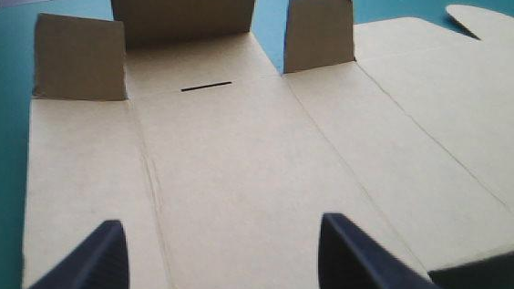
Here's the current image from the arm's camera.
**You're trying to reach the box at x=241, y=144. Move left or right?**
Right, judging by the image.

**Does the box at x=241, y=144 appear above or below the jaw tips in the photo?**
The box at x=241, y=144 appears above the jaw tips in the photo.

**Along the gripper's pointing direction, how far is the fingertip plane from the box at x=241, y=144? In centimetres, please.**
Something like 30.0 centimeters.

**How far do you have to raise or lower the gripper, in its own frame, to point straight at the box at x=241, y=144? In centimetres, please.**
Shift 9.4 centimeters down.

